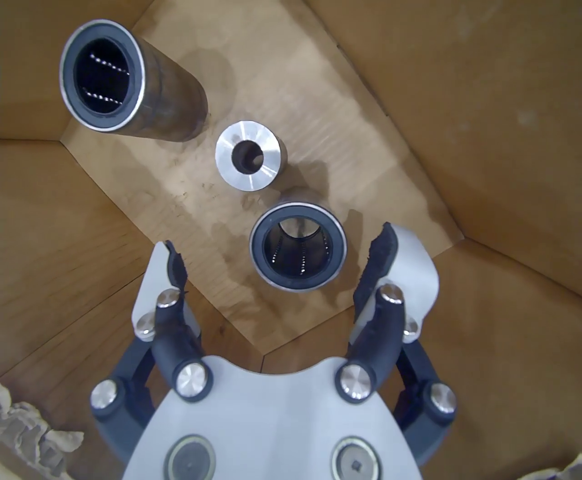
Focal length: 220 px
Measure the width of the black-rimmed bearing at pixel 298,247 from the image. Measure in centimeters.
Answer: ~4.9 cm
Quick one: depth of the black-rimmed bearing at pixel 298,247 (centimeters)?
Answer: ~16.1 cm
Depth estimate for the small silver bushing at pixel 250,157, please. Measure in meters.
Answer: ~0.143 m
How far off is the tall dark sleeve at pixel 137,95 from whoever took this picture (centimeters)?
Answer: ~9.6 cm
